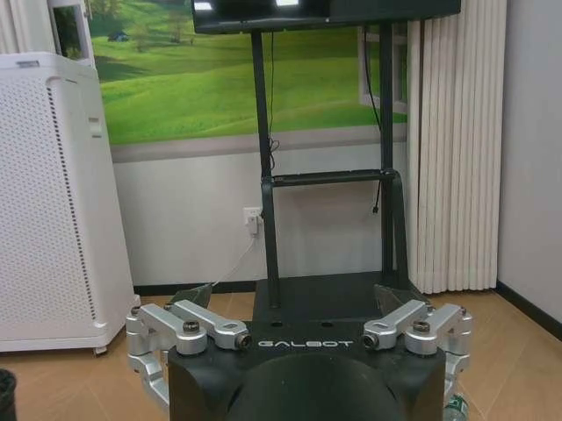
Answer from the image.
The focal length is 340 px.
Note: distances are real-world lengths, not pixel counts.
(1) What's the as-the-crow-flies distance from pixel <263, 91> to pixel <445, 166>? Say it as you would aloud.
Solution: Eighty-two centimetres
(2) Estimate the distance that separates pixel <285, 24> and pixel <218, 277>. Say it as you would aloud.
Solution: One hundred eighteen centimetres
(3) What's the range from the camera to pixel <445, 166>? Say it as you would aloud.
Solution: One hundred forty-three centimetres
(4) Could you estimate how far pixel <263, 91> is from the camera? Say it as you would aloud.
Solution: One hundred thirty-nine centimetres
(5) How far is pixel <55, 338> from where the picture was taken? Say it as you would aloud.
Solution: One hundred twenty-four centimetres
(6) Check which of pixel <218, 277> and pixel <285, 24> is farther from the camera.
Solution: Pixel <218, 277>
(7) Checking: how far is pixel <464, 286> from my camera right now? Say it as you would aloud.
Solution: One hundred fifty-three centimetres
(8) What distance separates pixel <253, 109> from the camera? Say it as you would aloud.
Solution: One hundred fifty-four centimetres
